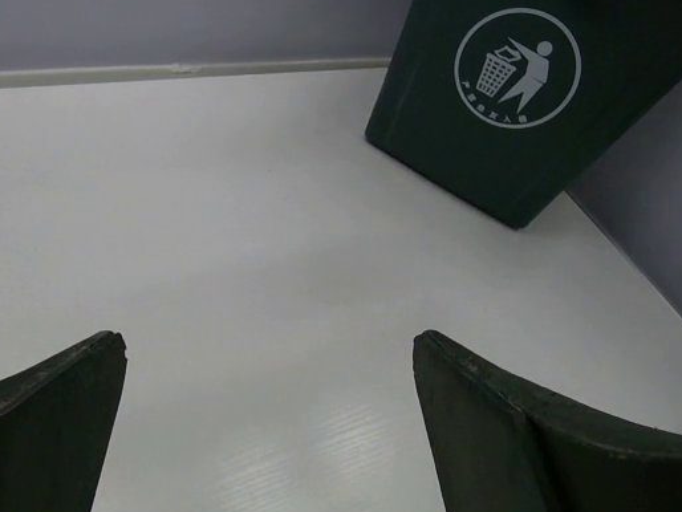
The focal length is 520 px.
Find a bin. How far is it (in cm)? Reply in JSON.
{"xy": [530, 60], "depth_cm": 53.5}
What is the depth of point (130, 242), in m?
0.534
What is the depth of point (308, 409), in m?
0.476
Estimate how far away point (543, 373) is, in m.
0.568
